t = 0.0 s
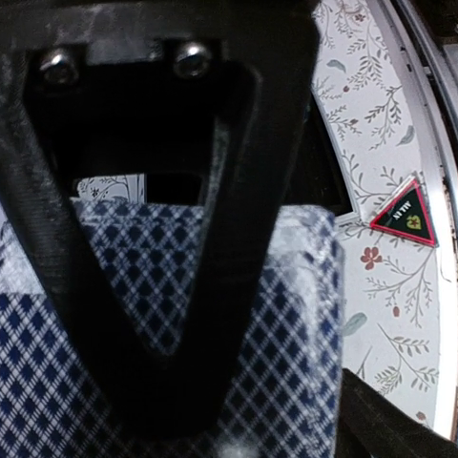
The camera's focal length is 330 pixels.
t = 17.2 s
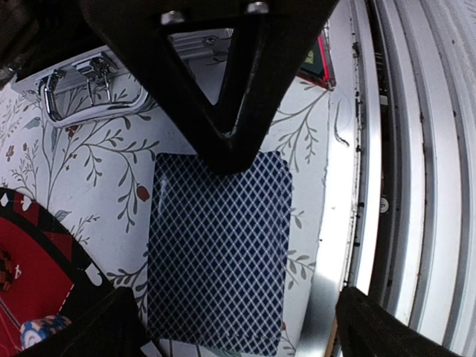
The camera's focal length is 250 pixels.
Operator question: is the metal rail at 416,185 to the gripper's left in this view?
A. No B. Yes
A
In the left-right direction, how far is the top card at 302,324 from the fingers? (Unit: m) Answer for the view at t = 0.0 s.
right by 0.020 m
